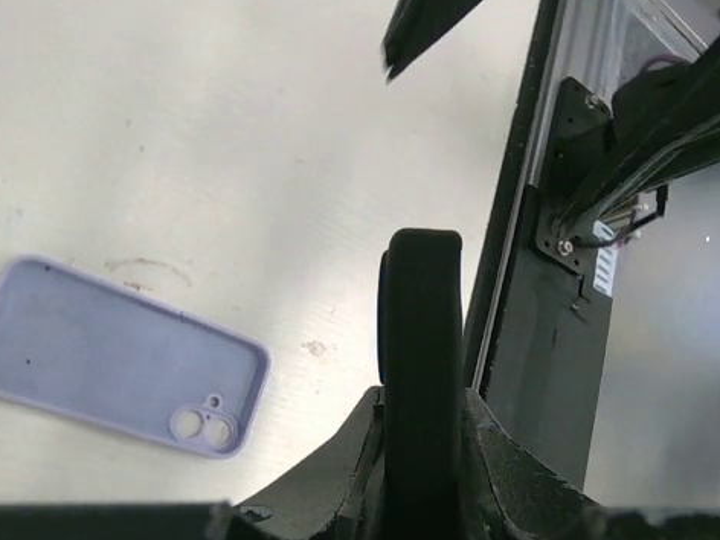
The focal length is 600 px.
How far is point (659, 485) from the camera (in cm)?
60.7
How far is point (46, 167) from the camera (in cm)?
33.0
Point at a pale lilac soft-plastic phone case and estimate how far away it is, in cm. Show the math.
Position in the image: (64, 342)
Edges: (93, 424), (135, 295)
Span in the image = sqrt((135 - 93)^2 + (424 - 295)^2) = 136 px
True span: about 7.6 cm
Distance from the camera = focal length * true span / span in the image = 600 * 7.6 / 136 = 33.5 cm
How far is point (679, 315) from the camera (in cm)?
66.0
